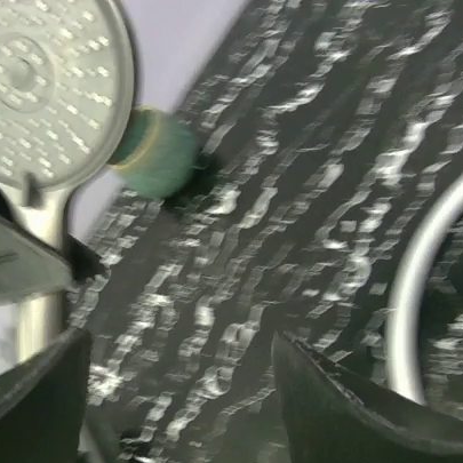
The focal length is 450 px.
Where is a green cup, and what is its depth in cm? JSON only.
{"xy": [156, 154], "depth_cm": 53.7}
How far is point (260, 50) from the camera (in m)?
0.584
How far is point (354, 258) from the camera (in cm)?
37.6
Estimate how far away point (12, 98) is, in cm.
22.1
